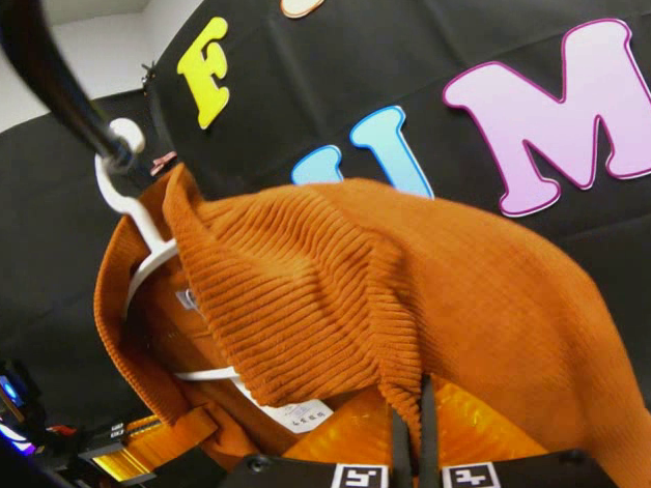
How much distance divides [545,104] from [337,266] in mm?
494

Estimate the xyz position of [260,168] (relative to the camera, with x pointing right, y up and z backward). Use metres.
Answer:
(-0.176, 0.217, -0.841)

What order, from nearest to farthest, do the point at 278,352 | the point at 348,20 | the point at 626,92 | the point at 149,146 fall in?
the point at 278,352
the point at 626,92
the point at 348,20
the point at 149,146

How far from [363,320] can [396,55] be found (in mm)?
587

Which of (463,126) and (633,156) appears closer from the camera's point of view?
(633,156)

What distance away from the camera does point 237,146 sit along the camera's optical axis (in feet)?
2.826

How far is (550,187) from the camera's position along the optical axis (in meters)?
0.440

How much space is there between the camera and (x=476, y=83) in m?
0.444

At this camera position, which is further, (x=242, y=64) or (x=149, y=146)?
(x=149, y=146)

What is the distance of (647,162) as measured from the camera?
1.031 feet

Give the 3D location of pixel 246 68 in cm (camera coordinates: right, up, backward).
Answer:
(-23.5, 49.4, -73.7)

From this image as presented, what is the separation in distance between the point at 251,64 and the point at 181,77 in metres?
0.354

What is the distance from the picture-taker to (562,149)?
403mm

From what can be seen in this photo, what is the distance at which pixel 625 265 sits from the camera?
0.400 m

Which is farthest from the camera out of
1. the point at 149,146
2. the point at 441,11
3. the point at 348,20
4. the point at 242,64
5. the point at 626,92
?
the point at 149,146

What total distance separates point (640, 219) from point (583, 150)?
0.168 m

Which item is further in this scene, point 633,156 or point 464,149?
point 464,149

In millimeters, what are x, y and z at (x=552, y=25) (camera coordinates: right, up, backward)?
(325, 396, -321)

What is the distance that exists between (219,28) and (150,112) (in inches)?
18.75

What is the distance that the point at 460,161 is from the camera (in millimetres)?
525

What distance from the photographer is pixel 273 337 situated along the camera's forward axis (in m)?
0.114

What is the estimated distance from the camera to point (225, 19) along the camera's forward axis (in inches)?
28.10

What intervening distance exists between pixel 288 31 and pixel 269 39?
0.066 metres
